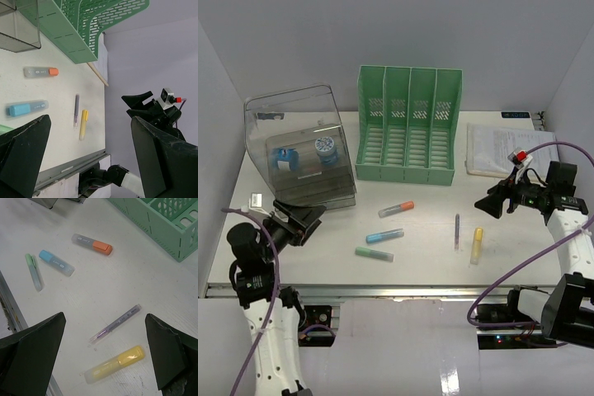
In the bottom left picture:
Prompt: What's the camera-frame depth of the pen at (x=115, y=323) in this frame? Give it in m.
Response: 0.313

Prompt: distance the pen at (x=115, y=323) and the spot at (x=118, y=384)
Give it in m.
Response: 0.108

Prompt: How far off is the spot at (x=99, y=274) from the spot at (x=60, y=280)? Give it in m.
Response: 0.105

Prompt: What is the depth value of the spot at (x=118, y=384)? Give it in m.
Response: 0.283

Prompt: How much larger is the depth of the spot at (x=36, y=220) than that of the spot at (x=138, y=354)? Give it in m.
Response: 0.251

